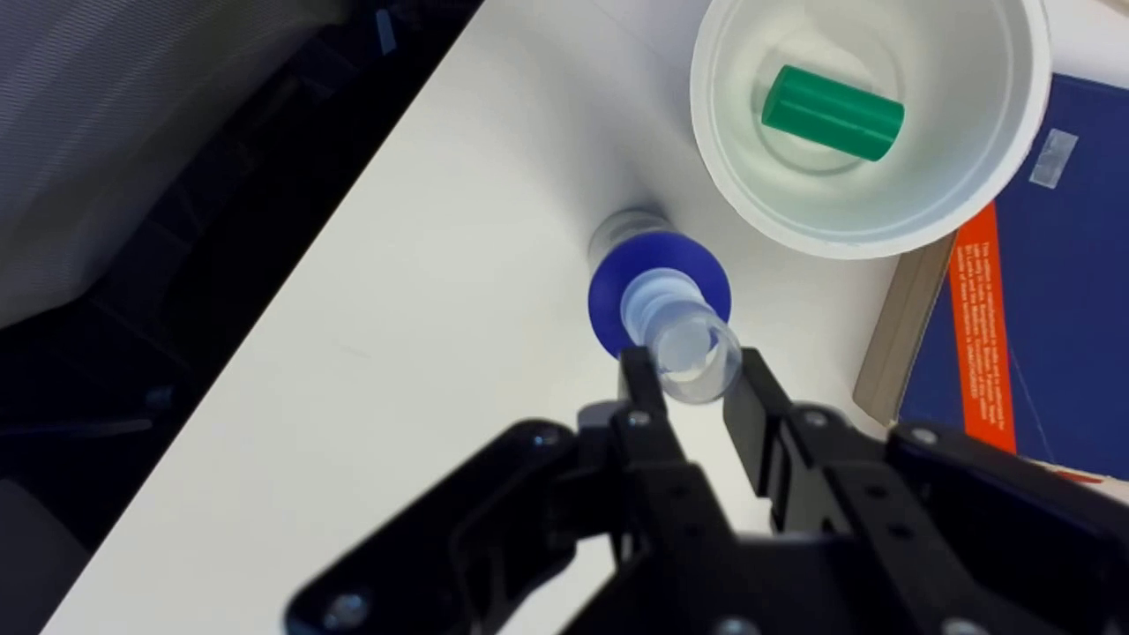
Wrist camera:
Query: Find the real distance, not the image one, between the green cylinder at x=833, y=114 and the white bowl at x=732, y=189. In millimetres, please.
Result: ~69 mm
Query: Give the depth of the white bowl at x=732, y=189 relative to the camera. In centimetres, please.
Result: ~30.2 cm
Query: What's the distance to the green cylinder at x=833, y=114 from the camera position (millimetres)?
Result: ~318 mm
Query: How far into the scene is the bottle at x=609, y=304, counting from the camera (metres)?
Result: ~0.239 m
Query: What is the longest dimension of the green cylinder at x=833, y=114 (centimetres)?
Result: ~6.6 cm
